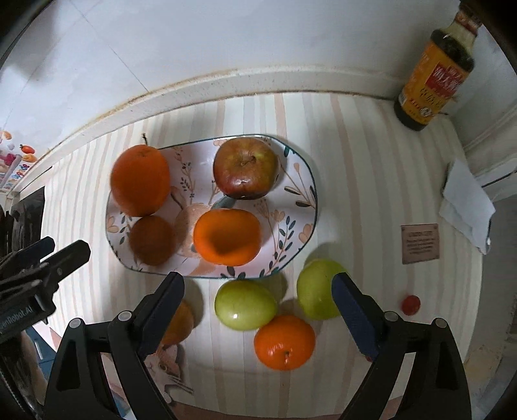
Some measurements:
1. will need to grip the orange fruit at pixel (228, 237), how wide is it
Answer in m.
0.061 metres
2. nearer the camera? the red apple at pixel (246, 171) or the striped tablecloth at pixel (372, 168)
the red apple
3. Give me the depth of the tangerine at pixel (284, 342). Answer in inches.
6.2 inches
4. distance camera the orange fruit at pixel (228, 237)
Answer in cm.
16.3 centimetres
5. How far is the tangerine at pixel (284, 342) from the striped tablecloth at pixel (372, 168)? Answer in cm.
22.2 centimetres
